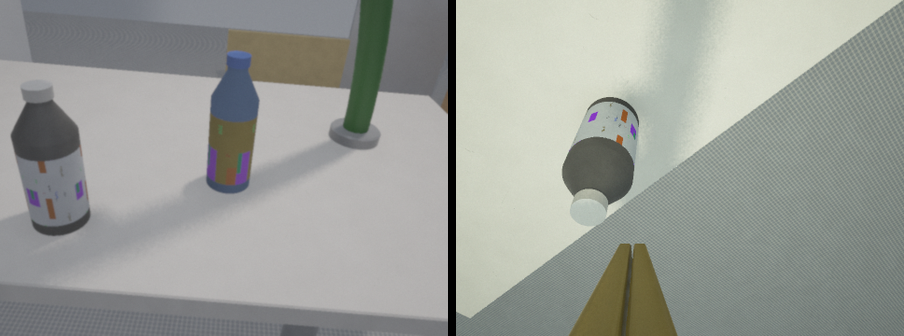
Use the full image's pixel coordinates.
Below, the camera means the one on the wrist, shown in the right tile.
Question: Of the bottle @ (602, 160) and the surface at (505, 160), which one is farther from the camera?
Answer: The surface at (505, 160).

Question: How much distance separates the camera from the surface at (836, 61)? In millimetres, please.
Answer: 1250 millimetres.

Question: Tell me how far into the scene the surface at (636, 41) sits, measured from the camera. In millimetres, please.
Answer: 361 millimetres.

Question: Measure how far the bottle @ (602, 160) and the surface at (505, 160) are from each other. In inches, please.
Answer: 8.6 inches.

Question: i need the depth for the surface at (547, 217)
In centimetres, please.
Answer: 49.1 centimetres.

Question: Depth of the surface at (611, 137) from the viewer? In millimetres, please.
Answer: 312 millimetres.

